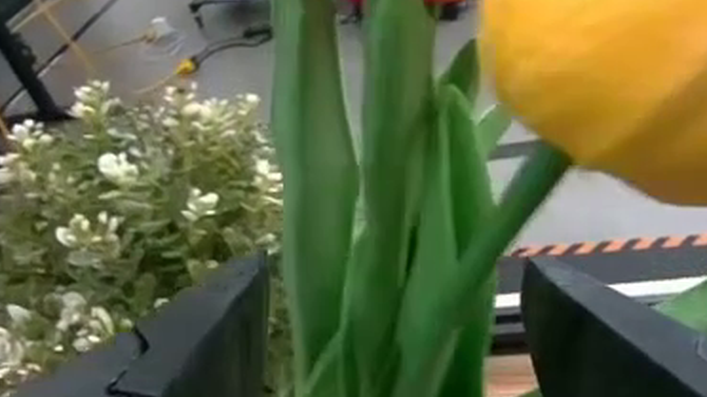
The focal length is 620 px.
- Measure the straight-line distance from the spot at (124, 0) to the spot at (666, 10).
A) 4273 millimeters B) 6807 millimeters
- A)
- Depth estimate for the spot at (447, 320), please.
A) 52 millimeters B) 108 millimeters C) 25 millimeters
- B)
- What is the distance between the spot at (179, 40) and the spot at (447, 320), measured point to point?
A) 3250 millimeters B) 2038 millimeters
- A)
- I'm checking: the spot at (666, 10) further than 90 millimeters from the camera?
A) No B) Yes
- A)
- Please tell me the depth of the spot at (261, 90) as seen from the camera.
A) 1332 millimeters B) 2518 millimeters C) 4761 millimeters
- B)
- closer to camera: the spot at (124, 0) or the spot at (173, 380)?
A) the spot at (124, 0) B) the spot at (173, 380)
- B)
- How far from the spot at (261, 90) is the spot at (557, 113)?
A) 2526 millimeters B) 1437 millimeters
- A)
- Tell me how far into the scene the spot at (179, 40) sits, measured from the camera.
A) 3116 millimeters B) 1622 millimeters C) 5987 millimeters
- A)
